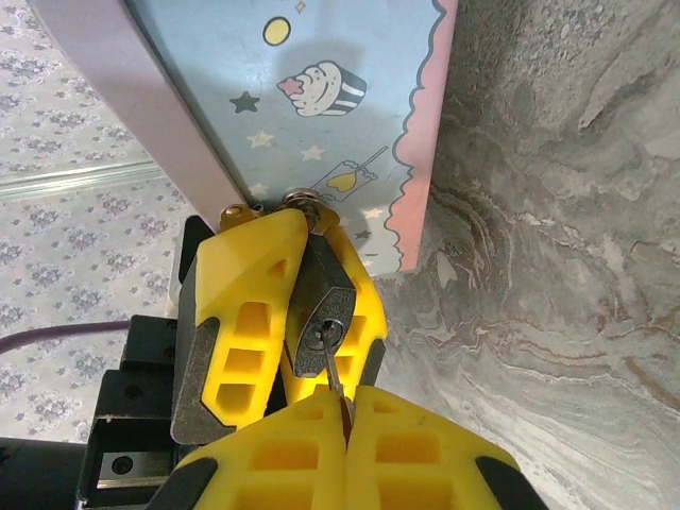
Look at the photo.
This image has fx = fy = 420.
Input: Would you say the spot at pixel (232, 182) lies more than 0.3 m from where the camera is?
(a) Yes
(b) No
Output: b
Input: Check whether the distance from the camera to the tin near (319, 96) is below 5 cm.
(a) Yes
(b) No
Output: b
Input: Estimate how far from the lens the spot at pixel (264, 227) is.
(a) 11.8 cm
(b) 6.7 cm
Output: a
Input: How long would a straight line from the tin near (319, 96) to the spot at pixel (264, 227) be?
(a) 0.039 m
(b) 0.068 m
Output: a
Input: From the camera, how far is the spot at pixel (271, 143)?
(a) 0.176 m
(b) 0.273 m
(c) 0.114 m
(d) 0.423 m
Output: c
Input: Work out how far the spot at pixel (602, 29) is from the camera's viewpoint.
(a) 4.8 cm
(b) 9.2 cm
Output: b
